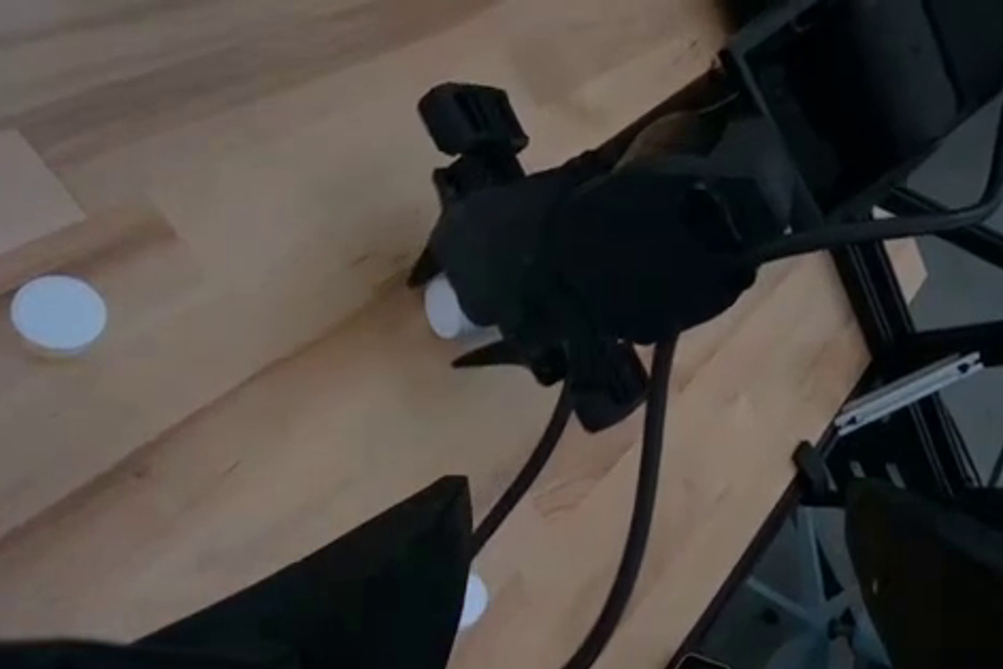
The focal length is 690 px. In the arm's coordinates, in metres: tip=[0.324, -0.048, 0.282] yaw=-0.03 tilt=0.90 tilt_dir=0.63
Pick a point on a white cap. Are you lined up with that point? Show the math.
White cap: pixel (58, 312)
Going straight down, the gripper lands at: (185, 500)
Gap right in the image ≈ -0.060 m
Gap up in the image ≈ 0.065 m
Image right, in the arm's axes = (cos(yaw), sin(yaw)) = (cos(-0.03), sin(-0.03)) = (1.000, -0.030)
Image up, in the arm's axes = (-sin(yaw), cos(yaw)) = (0.030, 1.000)
Move = gap right * image right + gap up * image up = -0.060 * (1.000, -0.030) + 0.065 * (0.030, 1.000) = (-0.058, 0.067) m
New position = tip + move = (0.324, -0.048) + (-0.058, 0.067) = (0.266, 0.019) m
Distance to move = sqrt((-0.058)^2 + 0.067^2) = 0.089 m
Lined up (within 0.02 m)? 0.089 >= 0.02, so no
